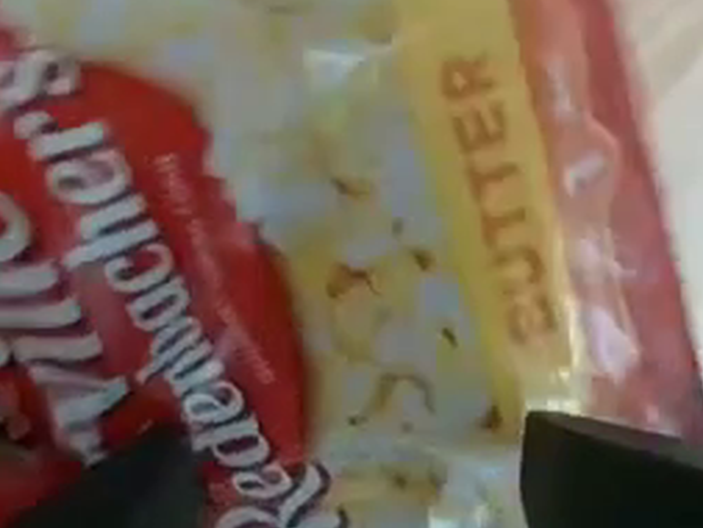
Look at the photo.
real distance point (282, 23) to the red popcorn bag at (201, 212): 2.6 centimeters
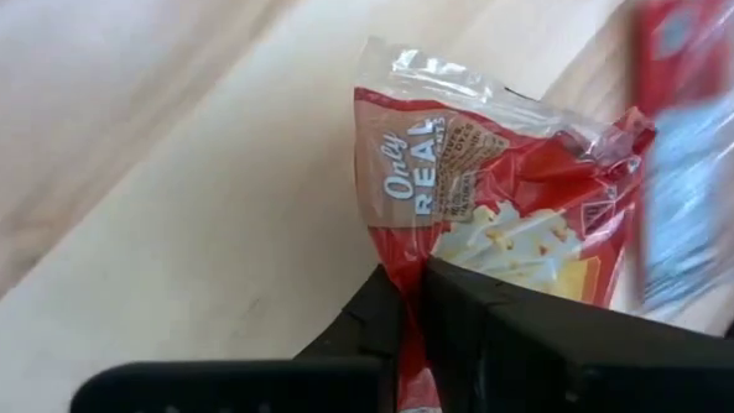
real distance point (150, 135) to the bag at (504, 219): 10.8 centimeters
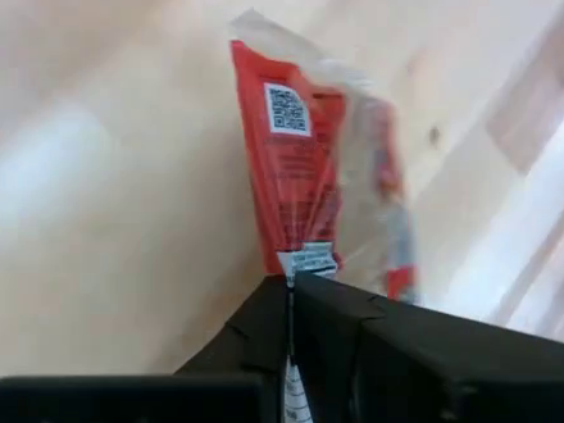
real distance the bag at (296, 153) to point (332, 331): 6.3 centimeters
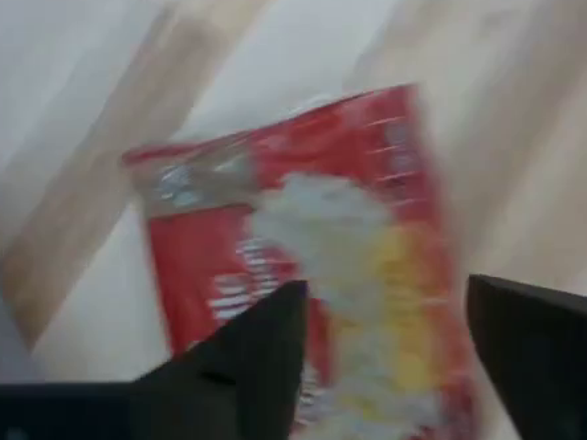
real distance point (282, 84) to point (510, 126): 12.7 centimeters
